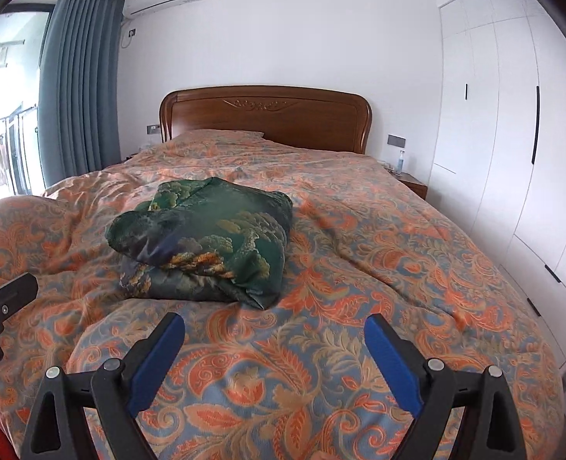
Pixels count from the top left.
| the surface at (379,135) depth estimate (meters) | 1.86 |
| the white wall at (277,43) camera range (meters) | 1.55 |
